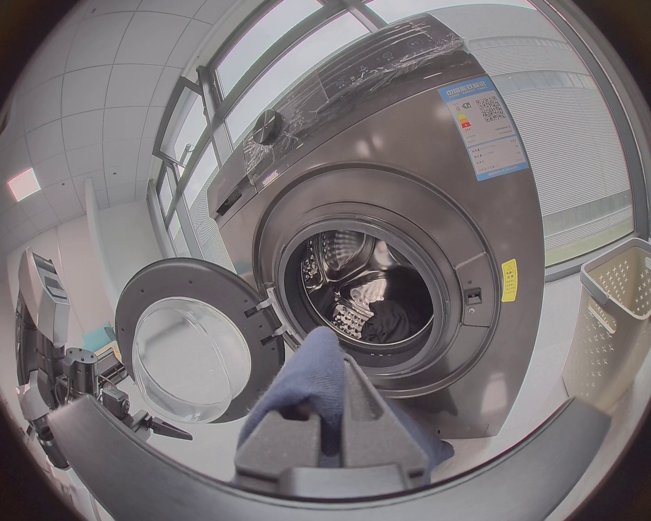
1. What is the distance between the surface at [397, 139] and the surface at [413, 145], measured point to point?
0.019m
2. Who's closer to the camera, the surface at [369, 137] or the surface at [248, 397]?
The surface at [369, 137]
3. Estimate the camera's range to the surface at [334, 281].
0.669m
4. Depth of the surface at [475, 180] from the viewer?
0.140m
